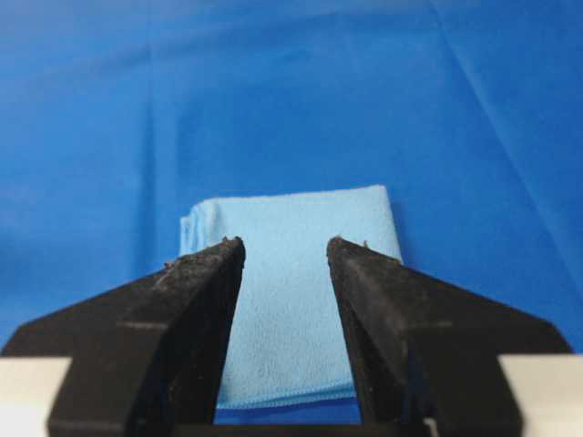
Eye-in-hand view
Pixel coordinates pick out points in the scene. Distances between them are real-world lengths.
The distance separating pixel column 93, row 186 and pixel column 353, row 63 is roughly 256mm.
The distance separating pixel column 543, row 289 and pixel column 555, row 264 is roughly 22mm.
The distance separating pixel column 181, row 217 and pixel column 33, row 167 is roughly 146mm.
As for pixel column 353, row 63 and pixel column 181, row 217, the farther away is pixel column 353, row 63.
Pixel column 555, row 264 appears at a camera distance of 388mm.
